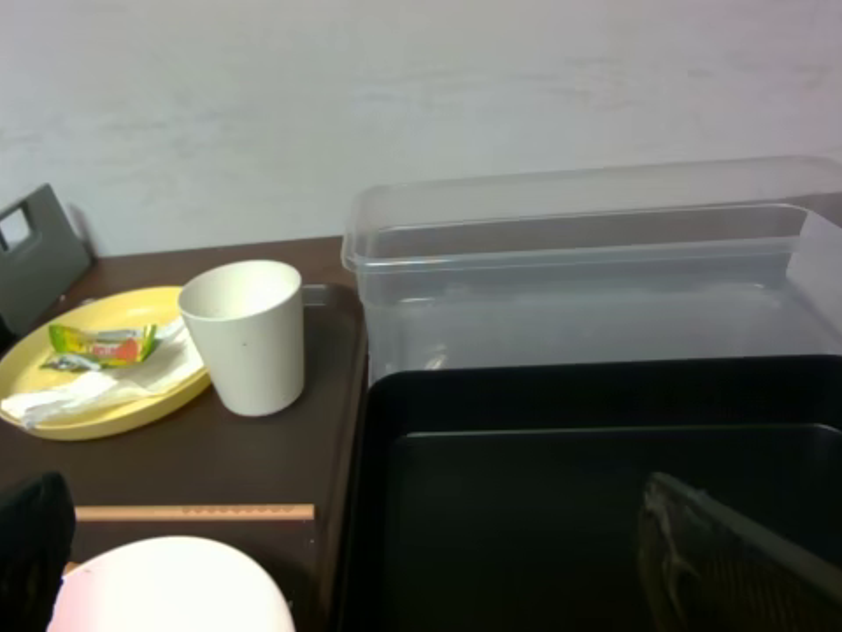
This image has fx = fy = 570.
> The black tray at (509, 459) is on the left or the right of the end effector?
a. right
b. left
a
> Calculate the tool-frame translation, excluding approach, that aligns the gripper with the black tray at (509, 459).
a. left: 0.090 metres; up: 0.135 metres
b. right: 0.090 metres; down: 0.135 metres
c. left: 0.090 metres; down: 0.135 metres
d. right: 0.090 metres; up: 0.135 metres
b
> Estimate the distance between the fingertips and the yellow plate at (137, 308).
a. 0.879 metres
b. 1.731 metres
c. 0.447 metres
c
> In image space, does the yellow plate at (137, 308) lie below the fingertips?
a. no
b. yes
a
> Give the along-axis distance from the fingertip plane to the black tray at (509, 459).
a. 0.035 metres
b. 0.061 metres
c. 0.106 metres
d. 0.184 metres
d
